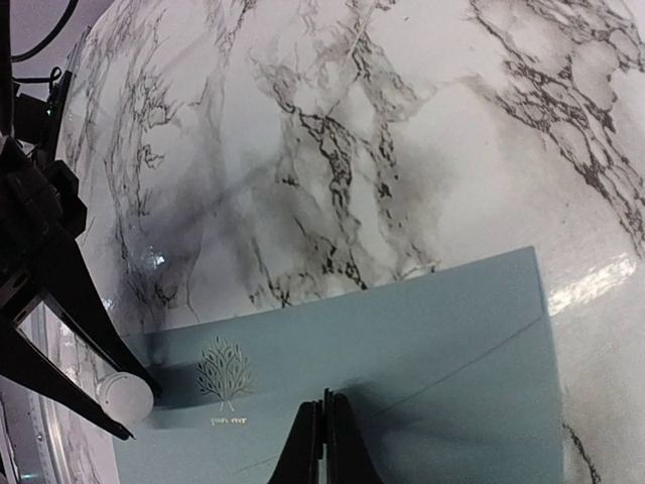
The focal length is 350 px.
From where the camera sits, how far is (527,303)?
7.6 cm

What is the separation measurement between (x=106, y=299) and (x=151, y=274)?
0.056 metres

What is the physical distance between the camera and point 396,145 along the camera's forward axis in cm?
10.4

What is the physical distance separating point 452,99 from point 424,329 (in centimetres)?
6.9

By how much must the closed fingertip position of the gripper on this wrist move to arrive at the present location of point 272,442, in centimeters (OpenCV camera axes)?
(-1.6, 1.9, 1.3)

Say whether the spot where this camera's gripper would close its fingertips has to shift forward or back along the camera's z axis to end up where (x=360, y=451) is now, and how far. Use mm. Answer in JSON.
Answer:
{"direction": "back", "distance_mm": 26}

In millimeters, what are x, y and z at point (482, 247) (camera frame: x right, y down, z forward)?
(45, 2, 85)

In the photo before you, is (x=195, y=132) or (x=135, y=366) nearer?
(x=135, y=366)

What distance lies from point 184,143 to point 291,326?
11.1cm

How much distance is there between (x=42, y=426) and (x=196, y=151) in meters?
0.340

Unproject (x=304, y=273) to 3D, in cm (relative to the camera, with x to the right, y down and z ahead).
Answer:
(-0.3, 1.1, 11.3)

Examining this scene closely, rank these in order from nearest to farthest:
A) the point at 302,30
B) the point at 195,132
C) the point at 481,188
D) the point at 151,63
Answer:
the point at 481,188
the point at 302,30
the point at 195,132
the point at 151,63

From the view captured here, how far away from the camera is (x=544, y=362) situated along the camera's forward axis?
0.071 meters

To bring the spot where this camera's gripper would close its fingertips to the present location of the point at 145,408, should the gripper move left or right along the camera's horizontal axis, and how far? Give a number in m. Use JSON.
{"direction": "left", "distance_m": 0.057}

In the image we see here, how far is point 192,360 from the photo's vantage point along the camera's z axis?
0.134 metres

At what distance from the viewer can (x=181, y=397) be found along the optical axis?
0.439ft

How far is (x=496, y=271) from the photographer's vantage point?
0.270ft

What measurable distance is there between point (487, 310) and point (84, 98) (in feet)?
1.367

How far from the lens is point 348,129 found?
11.4cm

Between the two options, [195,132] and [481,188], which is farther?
[195,132]

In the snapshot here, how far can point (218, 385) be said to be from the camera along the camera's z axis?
124 mm

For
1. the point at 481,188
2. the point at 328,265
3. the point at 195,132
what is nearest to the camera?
the point at 481,188

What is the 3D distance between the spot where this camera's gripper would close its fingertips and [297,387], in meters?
0.015

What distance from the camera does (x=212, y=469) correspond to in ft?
0.390

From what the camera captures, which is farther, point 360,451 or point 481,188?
point 481,188

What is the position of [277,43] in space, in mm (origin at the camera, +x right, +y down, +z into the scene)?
(-17, -90, 143)

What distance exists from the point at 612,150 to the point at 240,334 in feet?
0.441
